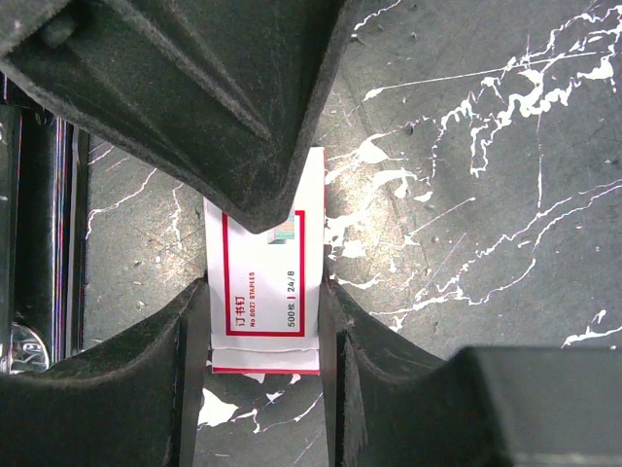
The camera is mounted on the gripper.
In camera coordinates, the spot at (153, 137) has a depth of 0.090 m.
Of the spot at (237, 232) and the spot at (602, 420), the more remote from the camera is the spot at (237, 232).
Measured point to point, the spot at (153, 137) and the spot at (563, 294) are 0.151 m apart.
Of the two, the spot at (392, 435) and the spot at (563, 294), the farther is the spot at (563, 294).
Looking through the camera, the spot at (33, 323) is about 0.140 m away.
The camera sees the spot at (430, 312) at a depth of 0.157 m.
